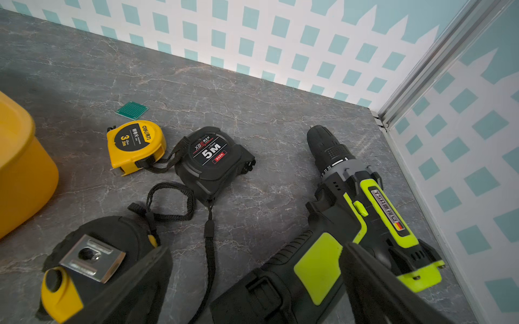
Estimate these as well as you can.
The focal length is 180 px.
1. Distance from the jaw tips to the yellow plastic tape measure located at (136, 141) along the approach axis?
roughly 12.1 centimeters
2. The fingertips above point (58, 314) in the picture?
yes
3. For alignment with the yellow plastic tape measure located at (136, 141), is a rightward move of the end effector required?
no
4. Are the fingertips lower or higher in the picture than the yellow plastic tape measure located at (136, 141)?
lower
